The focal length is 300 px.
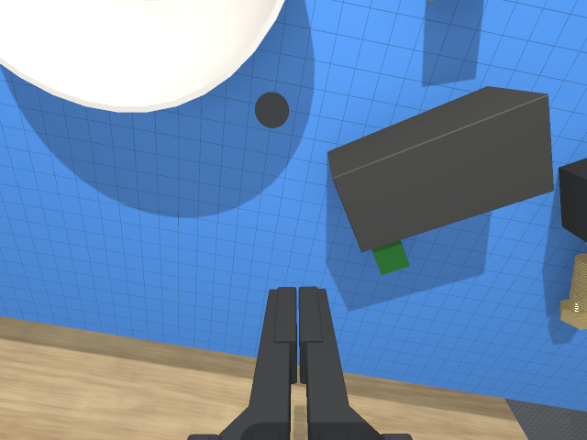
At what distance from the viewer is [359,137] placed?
8.54 inches

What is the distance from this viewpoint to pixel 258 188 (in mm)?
239

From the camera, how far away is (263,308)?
0.30 m

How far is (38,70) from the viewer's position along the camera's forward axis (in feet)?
0.53

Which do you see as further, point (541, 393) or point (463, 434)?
point (463, 434)

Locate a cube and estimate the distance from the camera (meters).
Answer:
[391,258], 0.236 meters

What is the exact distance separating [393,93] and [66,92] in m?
0.19

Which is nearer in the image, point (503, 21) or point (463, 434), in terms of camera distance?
point (503, 21)

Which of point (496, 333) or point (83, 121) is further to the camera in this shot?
point (496, 333)

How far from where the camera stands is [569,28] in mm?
181

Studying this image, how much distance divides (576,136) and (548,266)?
112mm

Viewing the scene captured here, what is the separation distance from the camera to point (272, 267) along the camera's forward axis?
0.899 ft

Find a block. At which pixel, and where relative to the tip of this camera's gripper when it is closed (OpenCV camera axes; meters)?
(445,165), offset (0.081, -0.066, 0.040)

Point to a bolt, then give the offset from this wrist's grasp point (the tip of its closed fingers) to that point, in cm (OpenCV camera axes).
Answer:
(578, 296), offset (23.6, 2.8, 12.7)

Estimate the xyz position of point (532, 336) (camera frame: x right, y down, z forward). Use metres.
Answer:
(0.235, 0.115, 0.297)

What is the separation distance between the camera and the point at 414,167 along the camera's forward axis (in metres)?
0.17

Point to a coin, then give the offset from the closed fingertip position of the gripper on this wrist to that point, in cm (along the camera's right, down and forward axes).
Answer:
(271, 110), offset (-1.7, -11.2, 8.5)

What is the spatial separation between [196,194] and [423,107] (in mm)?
180

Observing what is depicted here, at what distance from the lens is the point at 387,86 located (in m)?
0.20

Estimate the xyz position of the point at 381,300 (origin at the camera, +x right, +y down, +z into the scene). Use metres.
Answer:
(0.083, 0.076, 0.285)

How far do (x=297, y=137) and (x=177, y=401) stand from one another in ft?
1.35
